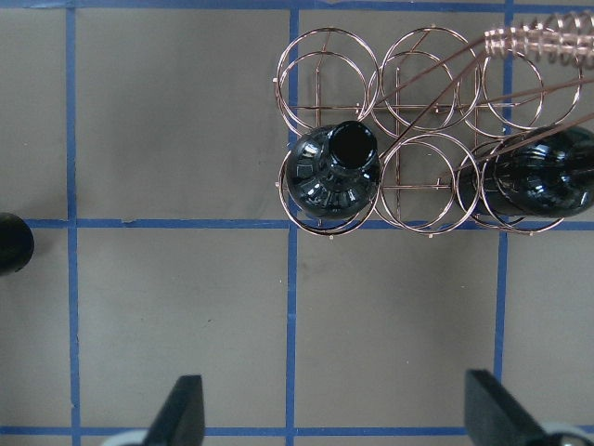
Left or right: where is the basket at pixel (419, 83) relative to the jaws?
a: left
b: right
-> b: right
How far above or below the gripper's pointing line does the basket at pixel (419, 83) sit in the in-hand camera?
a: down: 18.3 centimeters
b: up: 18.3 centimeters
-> b: up: 18.3 centimeters
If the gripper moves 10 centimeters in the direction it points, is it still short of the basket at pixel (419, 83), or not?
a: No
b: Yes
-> b: Yes
